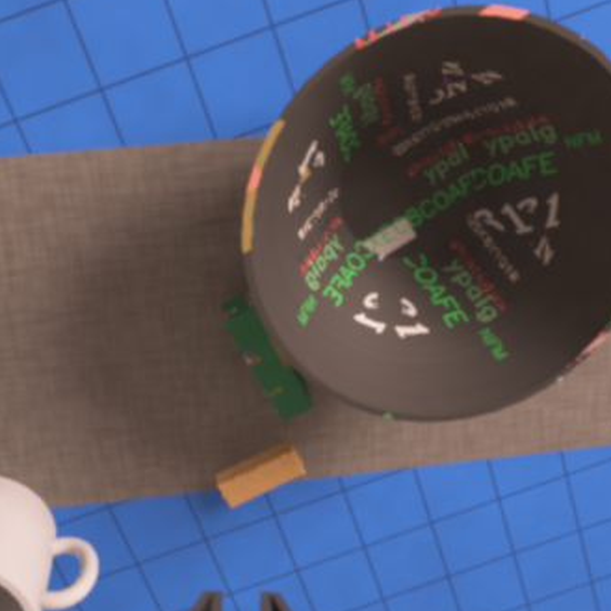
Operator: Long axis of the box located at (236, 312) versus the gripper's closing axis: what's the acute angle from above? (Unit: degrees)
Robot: 61
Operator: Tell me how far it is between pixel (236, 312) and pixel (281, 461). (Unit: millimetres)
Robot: 110
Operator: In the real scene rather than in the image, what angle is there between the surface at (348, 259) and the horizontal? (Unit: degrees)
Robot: 51
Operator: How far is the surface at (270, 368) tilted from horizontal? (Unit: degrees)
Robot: 0
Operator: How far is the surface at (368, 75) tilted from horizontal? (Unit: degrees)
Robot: 56
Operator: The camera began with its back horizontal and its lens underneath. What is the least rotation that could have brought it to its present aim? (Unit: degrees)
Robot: 23
